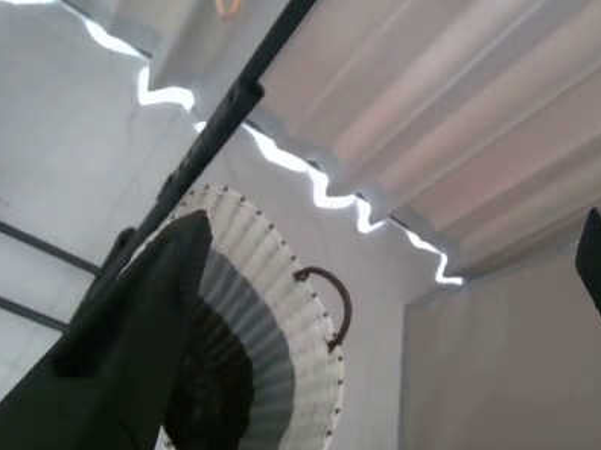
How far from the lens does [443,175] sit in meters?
1.424

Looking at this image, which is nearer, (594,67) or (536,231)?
(594,67)

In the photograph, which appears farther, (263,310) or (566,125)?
(566,125)

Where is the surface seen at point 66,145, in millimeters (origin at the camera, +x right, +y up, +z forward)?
(-544, 187, 1223)

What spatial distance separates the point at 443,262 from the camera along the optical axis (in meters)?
1.790

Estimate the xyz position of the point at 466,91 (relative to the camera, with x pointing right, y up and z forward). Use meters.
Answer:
(0.429, 0.345, 1.236)

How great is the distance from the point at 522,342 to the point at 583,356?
0.171m

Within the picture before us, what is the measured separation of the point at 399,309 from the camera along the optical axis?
63.00 inches

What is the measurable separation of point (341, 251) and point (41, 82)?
919 millimetres

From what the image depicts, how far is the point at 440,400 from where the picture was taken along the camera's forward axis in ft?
4.363

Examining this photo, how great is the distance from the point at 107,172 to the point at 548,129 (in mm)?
1136

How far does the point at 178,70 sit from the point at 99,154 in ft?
1.029

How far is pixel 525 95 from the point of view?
3.920ft

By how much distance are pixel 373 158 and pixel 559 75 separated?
0.567m

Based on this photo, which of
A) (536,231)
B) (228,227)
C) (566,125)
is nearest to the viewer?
(228,227)

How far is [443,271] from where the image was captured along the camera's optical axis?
1787 millimetres

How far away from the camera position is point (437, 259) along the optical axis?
1.799 m

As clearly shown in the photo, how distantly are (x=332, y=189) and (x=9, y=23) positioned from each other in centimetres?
95.7

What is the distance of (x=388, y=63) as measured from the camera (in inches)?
50.13

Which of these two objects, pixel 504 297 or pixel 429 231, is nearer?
pixel 504 297

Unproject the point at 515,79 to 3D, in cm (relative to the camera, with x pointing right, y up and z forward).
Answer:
(53.8, 36.6, 118.4)

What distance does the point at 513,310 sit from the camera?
4.240ft

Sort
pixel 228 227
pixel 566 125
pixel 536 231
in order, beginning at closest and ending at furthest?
pixel 228 227 < pixel 566 125 < pixel 536 231
